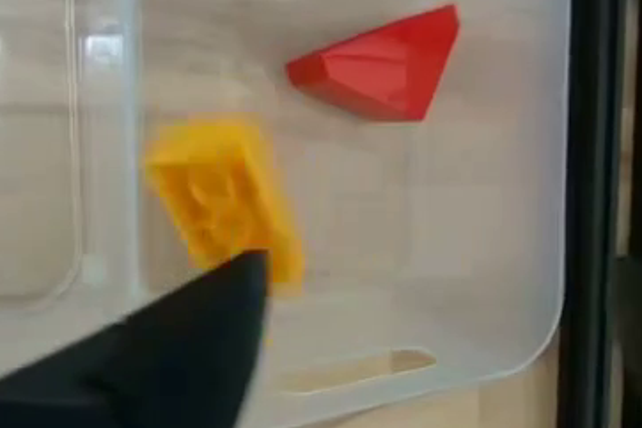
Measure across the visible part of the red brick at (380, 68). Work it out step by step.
Real size ≈ 3.8 cm
Endpoints: (368, 31), (399, 122)
Apparent size = √((399 - 368)² + (122 - 31)²) = 96 px
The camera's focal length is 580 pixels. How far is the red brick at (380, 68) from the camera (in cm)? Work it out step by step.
Distance from the camera = focal length × real size / apparent size = 580 × 3.8 / 96 = 23.0 cm
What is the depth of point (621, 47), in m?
0.316
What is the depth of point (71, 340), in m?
0.202
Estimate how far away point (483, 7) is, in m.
0.281
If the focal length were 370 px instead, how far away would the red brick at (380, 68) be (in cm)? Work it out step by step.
Distance from the camera = focal length × real size / apparent size = 370 × 3.8 / 96 = 14.6 cm
